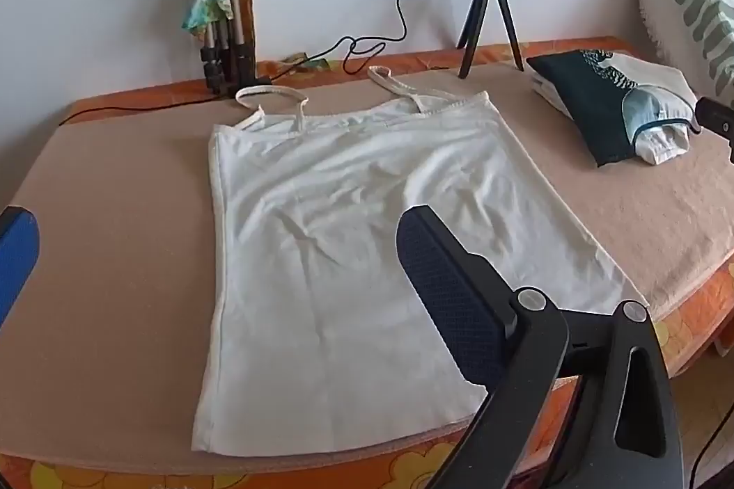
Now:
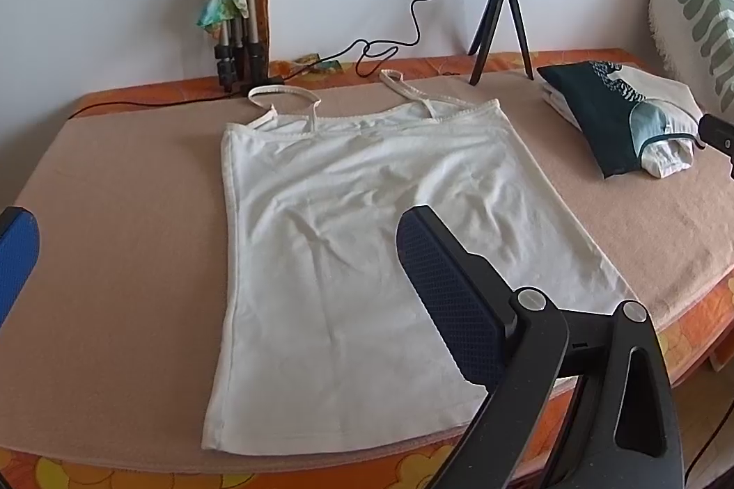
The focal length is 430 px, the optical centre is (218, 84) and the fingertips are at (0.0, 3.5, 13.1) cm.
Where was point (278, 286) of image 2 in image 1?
[266, 284]
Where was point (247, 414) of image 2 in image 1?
[237, 414]
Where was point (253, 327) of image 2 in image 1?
[241, 327]
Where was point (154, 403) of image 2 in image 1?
[144, 404]
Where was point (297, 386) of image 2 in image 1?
[287, 384]
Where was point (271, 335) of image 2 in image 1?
[260, 334]
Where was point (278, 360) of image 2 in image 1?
[267, 359]
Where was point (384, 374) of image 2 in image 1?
[375, 370]
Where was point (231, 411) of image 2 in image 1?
[221, 412]
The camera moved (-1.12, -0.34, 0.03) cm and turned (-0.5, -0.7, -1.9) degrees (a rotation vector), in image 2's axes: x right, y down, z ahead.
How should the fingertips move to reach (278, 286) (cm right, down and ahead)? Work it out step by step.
Match in image 1: (266, 284)
Lens distortion: too large to triangulate
Estimated depth ~ 33.1 cm
Right of the camera ~ 5.0 cm
Down from the camera ~ 17.1 cm
From the fingertips = (right, down, depth) - fingertips = (5.0, 17.1, 33.1) - (0.0, 3.5, 13.1) = (5.0, 13.6, 20.0) cm
Between the fingers? no
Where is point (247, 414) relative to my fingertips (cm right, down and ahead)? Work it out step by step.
Match in image 1: (237, 414)
Lens distortion: too large to triangulate
Estimated depth ~ 22.7 cm
Right of the camera ~ 1.9 cm
Down from the camera ~ 22.4 cm
From the fingertips = (right, down, depth) - fingertips = (1.9, 22.4, 22.7) - (0.0, 3.5, 13.1) = (1.9, 18.9, 9.6) cm
Between the fingers? no
